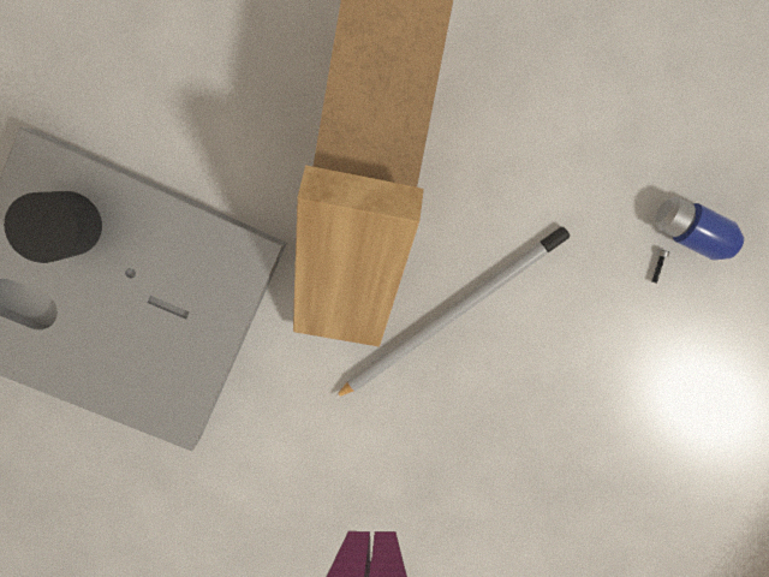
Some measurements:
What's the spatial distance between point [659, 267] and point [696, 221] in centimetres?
3.1 centimetres.
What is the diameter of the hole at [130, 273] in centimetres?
0.5 centimetres.
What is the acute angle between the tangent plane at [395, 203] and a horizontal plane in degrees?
39°.
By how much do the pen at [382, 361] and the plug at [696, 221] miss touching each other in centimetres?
4.4 centimetres.
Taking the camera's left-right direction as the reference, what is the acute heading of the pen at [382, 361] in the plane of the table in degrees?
36°.
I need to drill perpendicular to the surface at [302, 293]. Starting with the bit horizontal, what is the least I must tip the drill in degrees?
39°.
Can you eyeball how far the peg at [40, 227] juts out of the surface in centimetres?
2.6 centimetres.
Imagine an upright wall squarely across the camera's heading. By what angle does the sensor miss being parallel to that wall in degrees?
80°.
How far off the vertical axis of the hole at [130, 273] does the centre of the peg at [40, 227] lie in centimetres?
3.6 centimetres.
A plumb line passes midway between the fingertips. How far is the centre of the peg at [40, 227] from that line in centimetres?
15.4 centimetres.
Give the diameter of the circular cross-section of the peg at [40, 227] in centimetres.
3.1 centimetres.
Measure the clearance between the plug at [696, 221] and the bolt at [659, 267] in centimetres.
0.6 centimetres.
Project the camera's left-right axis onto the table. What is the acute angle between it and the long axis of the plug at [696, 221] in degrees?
25°.
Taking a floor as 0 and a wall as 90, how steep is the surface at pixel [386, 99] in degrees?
0°.
